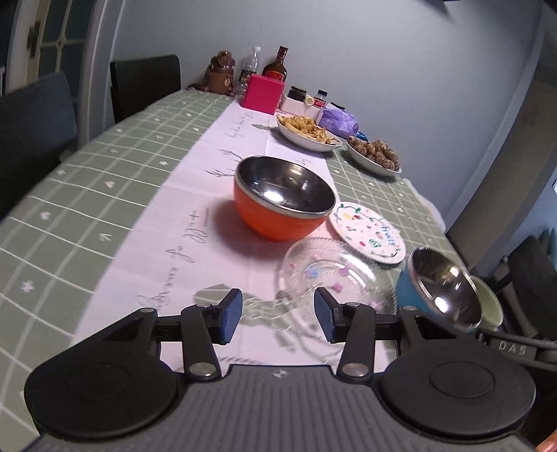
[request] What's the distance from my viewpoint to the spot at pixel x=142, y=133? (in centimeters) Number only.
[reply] 43.4
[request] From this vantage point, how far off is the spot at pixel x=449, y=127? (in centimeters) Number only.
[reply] 104.8
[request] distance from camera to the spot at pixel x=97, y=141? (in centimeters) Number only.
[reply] 37.0
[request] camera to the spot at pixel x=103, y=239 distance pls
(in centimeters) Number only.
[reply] 22.9
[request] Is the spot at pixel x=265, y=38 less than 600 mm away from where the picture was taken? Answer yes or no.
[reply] no
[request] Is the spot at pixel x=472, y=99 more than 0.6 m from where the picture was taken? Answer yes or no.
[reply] yes
